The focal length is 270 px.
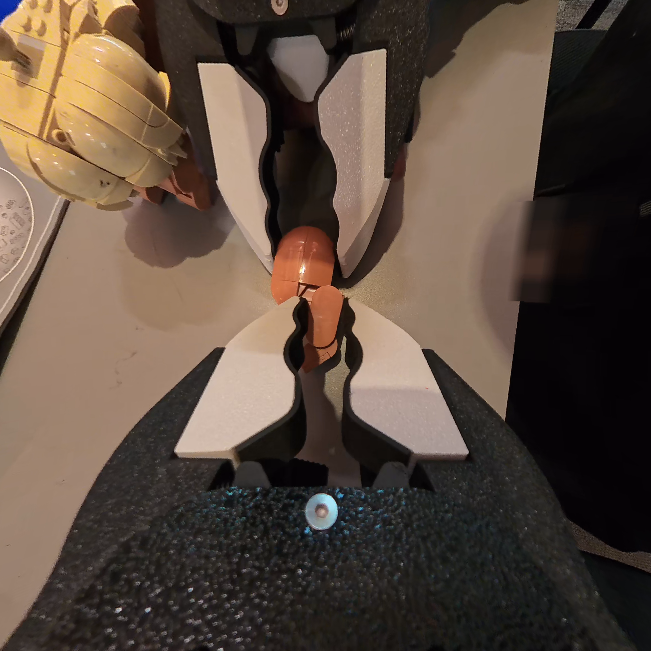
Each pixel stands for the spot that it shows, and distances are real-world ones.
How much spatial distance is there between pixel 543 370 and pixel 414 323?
0.121 metres

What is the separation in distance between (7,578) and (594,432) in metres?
0.370

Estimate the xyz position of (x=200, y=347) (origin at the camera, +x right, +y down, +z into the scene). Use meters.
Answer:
(-0.078, 0.013, 0.170)

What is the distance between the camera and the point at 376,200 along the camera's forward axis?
0.404ft

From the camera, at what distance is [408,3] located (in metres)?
0.089

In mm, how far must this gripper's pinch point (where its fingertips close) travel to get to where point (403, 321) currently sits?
53

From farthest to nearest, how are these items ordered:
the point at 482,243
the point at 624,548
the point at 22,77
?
1. the point at 624,548
2. the point at 482,243
3. the point at 22,77

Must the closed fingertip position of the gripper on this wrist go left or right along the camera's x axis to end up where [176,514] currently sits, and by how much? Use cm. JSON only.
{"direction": "left", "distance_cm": 2.6}

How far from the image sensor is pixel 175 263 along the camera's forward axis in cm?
17.9

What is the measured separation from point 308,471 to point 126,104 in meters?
0.186

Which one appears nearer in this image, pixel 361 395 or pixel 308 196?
pixel 361 395

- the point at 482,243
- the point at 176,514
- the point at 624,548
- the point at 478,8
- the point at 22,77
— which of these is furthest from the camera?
the point at 624,548

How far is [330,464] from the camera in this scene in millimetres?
155

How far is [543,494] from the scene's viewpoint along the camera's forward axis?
55 mm

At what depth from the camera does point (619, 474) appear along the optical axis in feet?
0.593

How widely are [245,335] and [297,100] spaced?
12.7cm

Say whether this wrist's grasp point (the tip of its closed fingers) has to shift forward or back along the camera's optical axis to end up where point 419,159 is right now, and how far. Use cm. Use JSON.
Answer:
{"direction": "forward", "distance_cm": 3.5}

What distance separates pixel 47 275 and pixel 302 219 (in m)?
0.175

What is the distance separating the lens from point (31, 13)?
0.101 metres

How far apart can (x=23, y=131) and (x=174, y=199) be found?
80mm

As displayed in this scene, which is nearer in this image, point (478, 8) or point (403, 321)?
point (403, 321)

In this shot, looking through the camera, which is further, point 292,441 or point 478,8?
point 478,8

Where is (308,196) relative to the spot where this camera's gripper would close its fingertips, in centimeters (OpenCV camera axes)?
(-1.0, -7.3, 3.7)

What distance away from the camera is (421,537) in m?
0.046

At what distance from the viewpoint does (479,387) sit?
0.510 feet

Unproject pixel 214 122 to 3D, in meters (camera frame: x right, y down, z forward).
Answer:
(-0.047, -0.085, 0.115)

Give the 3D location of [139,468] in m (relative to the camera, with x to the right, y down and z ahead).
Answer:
(-0.040, 0.031, 0.059)
